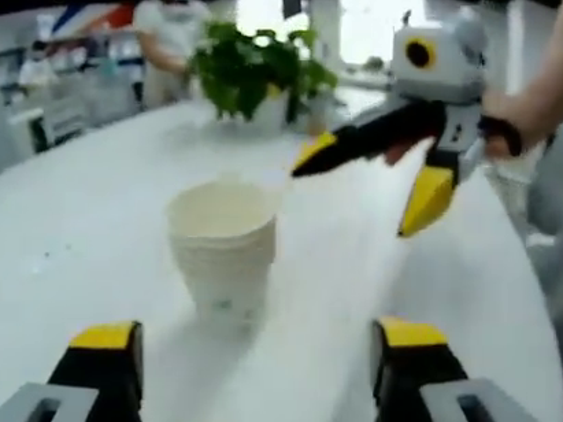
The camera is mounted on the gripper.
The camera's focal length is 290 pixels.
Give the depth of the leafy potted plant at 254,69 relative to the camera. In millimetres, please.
About 593 millimetres from the camera.
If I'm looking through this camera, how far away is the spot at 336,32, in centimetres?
449.6 centimetres.
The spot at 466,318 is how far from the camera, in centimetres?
About 23.2 centimetres.
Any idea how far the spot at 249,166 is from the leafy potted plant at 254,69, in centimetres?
I'd say 23.6 centimetres.
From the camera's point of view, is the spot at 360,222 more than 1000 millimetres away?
no
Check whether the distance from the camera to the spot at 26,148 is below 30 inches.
no
